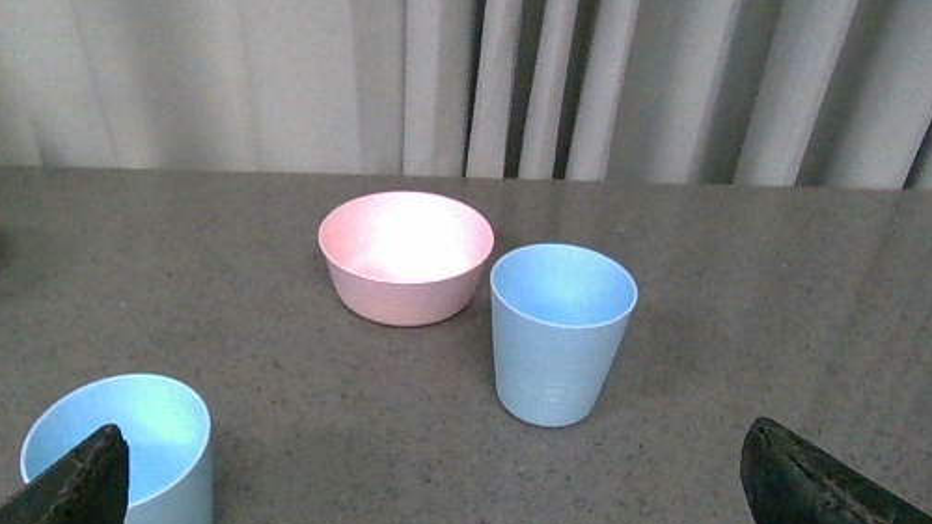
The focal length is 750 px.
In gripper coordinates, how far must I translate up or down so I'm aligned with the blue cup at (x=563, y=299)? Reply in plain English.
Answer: The gripper should go 0.161 metres down.
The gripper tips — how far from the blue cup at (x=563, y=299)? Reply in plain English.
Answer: Close to 0.352 metres.
